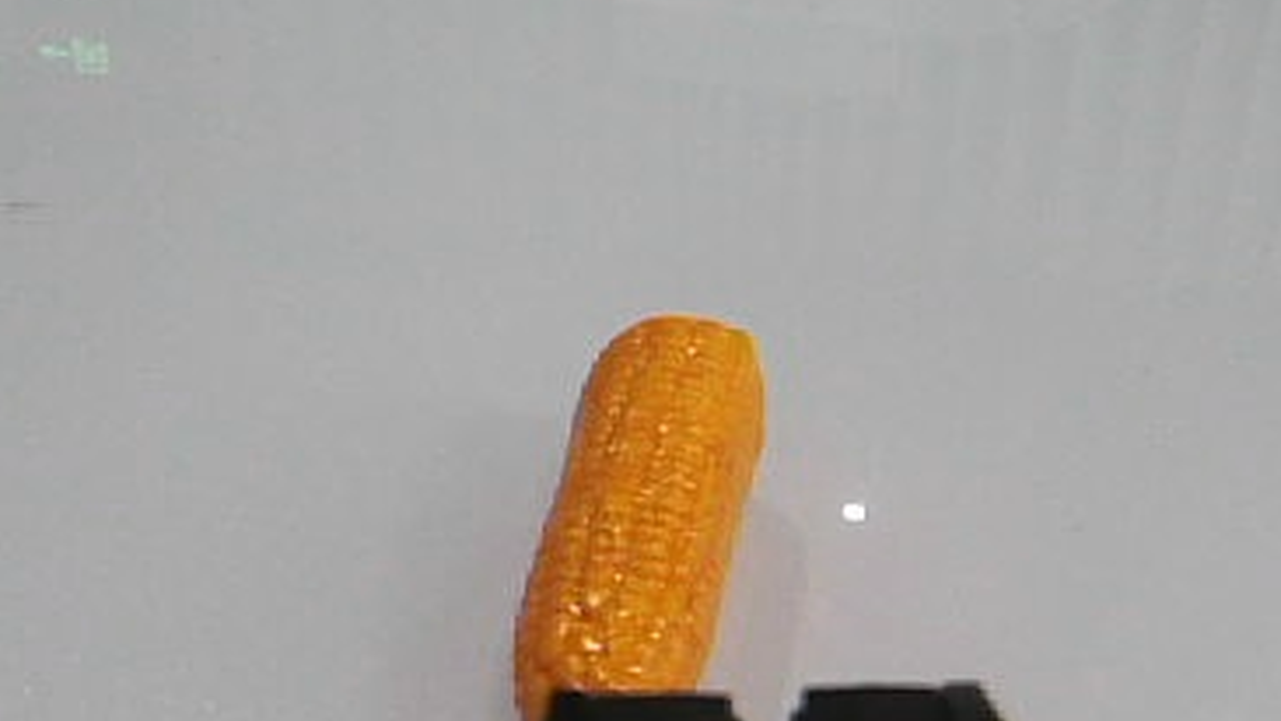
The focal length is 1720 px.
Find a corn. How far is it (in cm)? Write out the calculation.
Position in the image: (642, 509)
Edges: (551, 511), (731, 554)
Span in pixels = √((731 − 551)² + (554 − 511)²) = 185 px
Real span ≈ 3.9 cm
Distance from the camera = focal length × real span ÷ span in pixels = 1720 × 3.9 ÷ 185 = 36.3 cm
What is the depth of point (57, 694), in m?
0.356
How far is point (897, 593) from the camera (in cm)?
39.9
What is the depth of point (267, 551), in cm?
40.1
